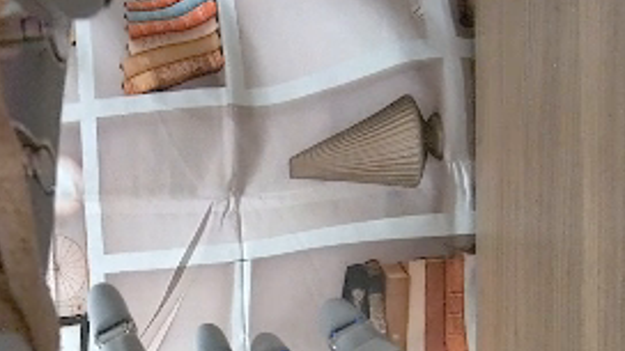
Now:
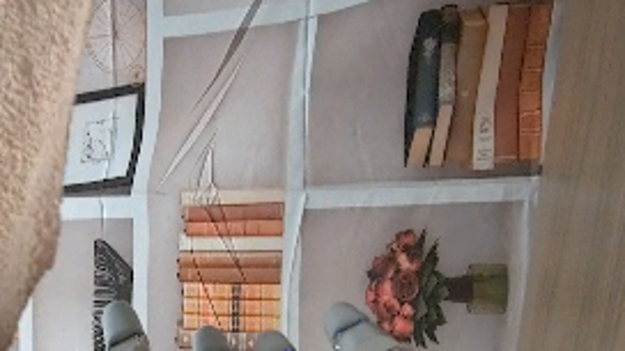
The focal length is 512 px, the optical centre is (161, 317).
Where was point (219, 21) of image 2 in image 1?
[158, 260]
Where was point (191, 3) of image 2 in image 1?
[130, 243]
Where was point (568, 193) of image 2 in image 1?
out of view
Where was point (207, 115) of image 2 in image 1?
out of view
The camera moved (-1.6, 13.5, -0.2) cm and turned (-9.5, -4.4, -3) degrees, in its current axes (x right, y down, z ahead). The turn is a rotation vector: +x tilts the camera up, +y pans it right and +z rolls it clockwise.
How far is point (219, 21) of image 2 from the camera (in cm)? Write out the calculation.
Same point in image 1: (158, 260)
Lens distortion: small, but non-square pixels can throw off triangulation
Estimated depth: about 52.0 cm
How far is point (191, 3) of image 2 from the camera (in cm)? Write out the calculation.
Same point in image 1: (130, 243)
Lens distortion: small, but non-square pixels can throw off triangulation
Estimated depth: about 52.4 cm
